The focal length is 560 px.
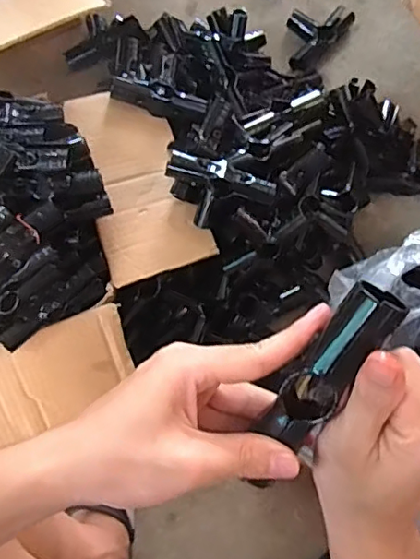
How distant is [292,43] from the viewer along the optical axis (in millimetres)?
920

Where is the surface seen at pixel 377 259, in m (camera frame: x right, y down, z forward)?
(0.225, -0.028, 0.758)

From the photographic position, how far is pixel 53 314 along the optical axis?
639mm

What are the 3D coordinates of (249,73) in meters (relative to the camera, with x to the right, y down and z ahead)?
(0.060, -0.314, 0.831)

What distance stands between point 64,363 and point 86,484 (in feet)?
1.327

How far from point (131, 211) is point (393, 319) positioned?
454mm

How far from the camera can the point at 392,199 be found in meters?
0.854

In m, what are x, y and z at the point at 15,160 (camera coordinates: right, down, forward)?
(-0.213, -0.130, 0.593)

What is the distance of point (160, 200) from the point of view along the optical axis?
69.9cm

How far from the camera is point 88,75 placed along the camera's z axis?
2.884ft

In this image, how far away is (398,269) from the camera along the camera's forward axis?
0.706m

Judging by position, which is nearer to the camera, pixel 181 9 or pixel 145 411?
pixel 145 411

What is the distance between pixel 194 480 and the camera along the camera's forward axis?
0.285 metres

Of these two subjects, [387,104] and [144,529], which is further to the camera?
[387,104]

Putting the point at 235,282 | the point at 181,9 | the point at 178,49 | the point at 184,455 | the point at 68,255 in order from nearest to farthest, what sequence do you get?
the point at 184,455 → the point at 68,255 → the point at 235,282 → the point at 178,49 → the point at 181,9

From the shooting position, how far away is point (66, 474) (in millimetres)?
281

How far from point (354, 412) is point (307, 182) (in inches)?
17.82

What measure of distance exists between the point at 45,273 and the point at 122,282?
0.098 m

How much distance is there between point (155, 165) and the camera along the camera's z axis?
0.714 m

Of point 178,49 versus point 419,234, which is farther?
point 178,49

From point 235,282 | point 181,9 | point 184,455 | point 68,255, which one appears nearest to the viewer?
point 184,455

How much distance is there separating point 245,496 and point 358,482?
1.581 ft

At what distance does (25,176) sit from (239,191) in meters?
0.248
